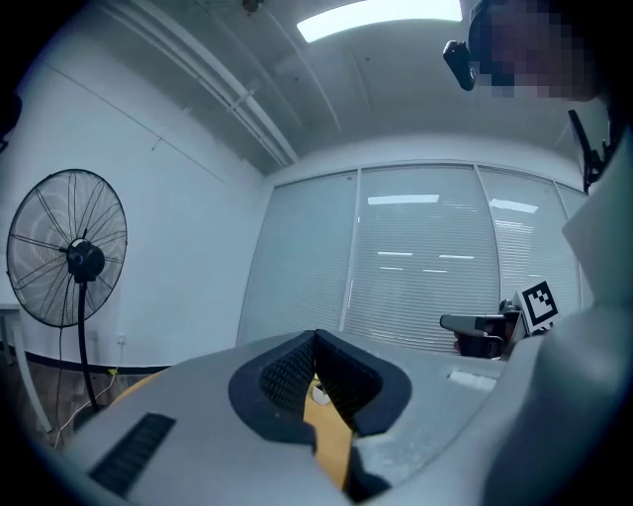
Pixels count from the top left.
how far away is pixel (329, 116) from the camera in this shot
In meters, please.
1.894 meters.

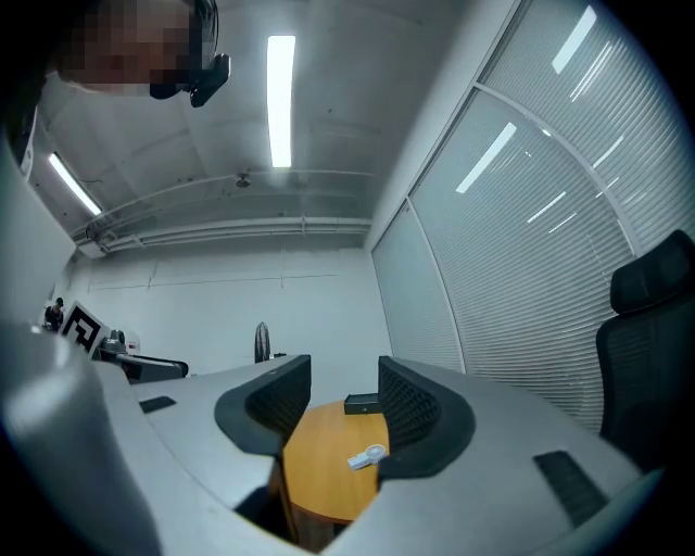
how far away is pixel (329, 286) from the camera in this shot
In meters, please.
2.522 meters.

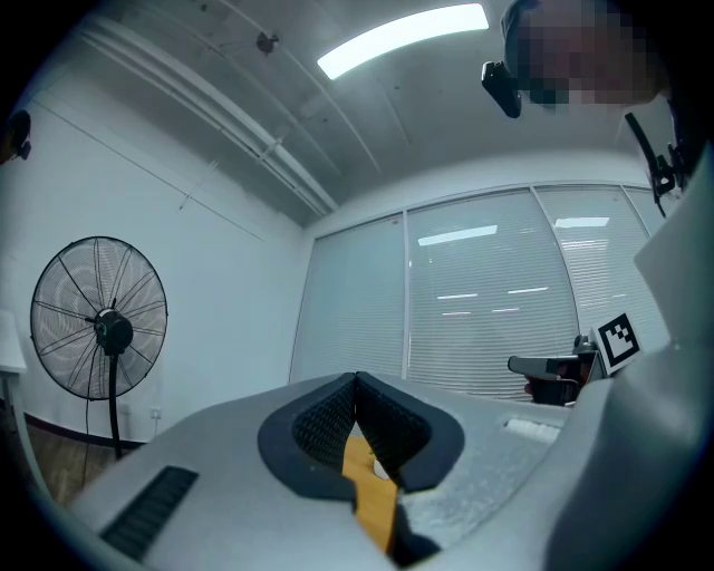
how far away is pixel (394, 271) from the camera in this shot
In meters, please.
1.351 meters.

